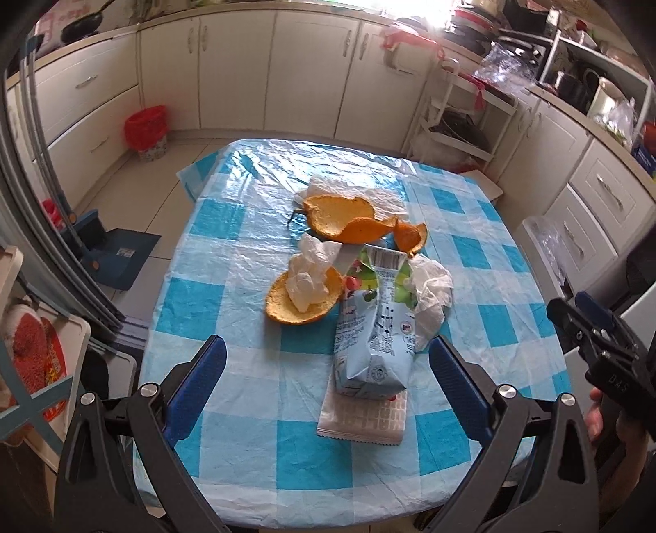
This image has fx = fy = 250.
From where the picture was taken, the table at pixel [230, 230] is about 25.9cm away.
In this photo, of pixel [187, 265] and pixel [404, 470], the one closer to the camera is pixel [404, 470].
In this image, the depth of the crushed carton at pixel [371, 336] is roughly 16.6cm.
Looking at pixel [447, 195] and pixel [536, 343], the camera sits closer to pixel [536, 343].
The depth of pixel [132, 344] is 50.9cm.
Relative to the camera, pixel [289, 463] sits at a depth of 13.8cm.
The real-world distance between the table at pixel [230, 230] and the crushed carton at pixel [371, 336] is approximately 18.5cm.
